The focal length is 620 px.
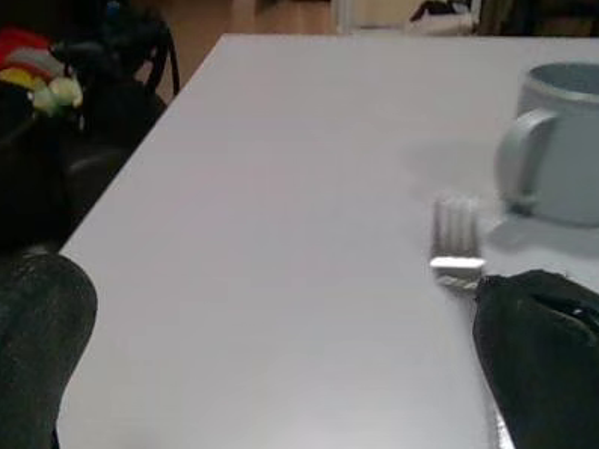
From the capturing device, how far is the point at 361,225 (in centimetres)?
38.5

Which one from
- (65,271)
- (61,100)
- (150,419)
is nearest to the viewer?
(65,271)

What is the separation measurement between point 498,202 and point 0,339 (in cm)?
38.0

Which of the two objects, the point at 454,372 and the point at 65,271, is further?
the point at 454,372

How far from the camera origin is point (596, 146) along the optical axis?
14.07 inches

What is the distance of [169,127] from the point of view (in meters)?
0.516

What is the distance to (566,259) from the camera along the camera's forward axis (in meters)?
0.360

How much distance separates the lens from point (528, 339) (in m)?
0.089

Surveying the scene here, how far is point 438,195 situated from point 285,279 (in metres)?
0.138

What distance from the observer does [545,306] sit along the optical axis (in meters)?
0.086

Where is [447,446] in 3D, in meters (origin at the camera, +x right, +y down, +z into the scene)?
(0.057, 0.086, 0.243)

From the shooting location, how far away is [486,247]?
1.208 feet

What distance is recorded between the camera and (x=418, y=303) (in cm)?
32.1

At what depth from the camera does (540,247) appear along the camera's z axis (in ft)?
1.211

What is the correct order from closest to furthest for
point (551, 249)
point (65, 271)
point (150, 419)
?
1. point (65, 271)
2. point (150, 419)
3. point (551, 249)

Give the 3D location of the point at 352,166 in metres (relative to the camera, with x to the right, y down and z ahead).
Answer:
(0.037, -0.042, 0.454)

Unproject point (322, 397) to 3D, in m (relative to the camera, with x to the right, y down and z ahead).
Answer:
(0.009, 0.074, 0.264)

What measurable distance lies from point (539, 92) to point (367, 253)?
13.2 centimetres

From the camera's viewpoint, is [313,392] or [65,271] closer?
[65,271]

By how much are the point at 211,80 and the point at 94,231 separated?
11.73 inches

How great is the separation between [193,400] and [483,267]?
0.181 meters

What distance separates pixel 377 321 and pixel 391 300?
0.019m

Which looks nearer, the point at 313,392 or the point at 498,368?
the point at 498,368
